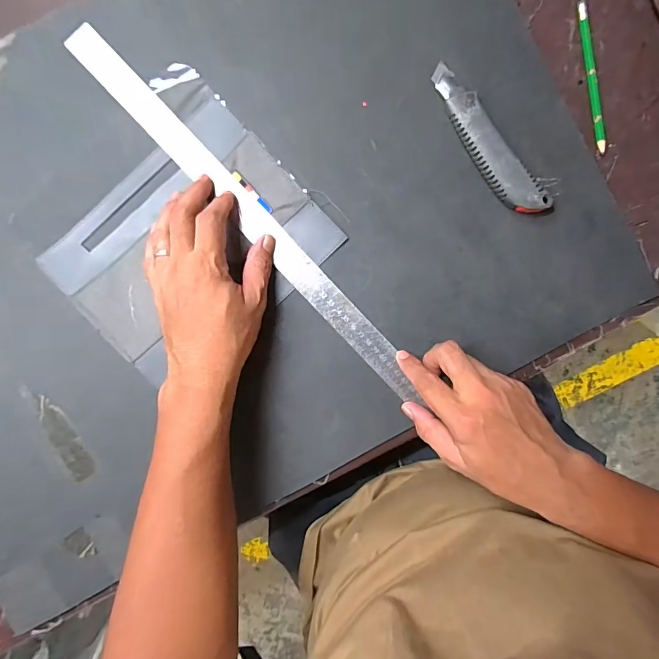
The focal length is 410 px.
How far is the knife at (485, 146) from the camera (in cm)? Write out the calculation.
Edge pixels: (435, 68), (543, 213)
True span parallel to the image plane ~ 16.2 cm
Apparent span = sqrt((543 - 435)**2 + (213 - 68)**2) = 181 px
Depth = focal length * true span / apparent span = 410 * 16.2 / 181 = 36.7 cm
